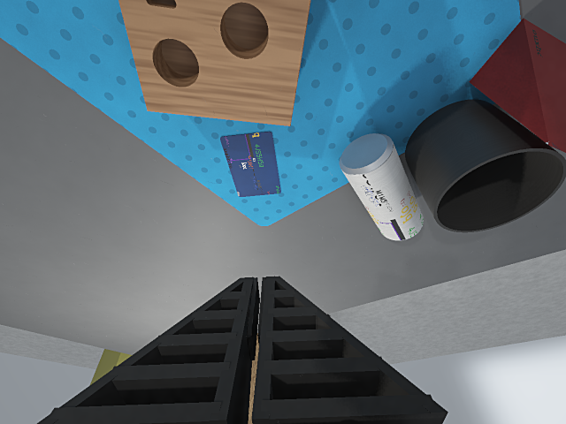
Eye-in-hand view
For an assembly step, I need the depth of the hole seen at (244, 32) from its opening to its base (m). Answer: 0.022 metres
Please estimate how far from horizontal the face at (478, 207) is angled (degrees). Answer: 89 degrees
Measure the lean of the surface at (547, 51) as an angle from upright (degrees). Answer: 26 degrees
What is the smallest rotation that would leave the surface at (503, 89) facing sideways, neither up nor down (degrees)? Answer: 0 degrees
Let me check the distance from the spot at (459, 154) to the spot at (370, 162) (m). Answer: 0.068 metres
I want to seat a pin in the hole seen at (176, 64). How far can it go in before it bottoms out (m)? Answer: 0.020 metres
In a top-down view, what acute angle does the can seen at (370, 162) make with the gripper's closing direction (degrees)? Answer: 58 degrees
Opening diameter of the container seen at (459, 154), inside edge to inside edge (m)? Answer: 0.091 metres
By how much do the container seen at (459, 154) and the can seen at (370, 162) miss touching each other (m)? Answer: 0.005 metres
